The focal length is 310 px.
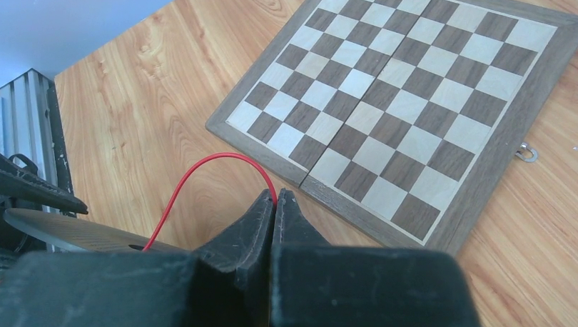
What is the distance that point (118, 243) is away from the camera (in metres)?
0.19

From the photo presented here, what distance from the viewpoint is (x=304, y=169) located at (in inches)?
12.06

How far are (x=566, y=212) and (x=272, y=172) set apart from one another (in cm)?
26.0

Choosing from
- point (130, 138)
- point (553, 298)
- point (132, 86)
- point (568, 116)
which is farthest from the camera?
point (132, 86)

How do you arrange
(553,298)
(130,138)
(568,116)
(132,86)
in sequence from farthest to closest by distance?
(132,86), (130,138), (568,116), (553,298)

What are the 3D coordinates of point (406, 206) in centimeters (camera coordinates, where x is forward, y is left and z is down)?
(26.9, -10.3, 3.8)

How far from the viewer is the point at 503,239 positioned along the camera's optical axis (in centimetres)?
26.3

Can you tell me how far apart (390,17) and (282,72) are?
138 mm

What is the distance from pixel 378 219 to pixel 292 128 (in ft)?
0.42

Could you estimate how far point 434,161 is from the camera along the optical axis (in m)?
0.28

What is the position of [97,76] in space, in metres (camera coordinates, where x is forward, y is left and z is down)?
(0.484, 0.308, -0.141)

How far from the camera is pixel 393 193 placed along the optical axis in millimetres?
276

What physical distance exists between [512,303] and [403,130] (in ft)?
0.55

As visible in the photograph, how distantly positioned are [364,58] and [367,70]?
0.02m

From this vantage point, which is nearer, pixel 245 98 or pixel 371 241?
pixel 371 241

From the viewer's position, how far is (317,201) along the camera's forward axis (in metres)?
0.29

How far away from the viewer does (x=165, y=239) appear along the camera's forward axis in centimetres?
34.7

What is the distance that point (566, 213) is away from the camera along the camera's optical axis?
258 millimetres

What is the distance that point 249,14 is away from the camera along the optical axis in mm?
445

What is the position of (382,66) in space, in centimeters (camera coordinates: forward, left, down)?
(32.6, -10.0, -10.4)

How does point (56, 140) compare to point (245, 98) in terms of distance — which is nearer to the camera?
point (245, 98)

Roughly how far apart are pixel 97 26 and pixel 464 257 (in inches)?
24.69
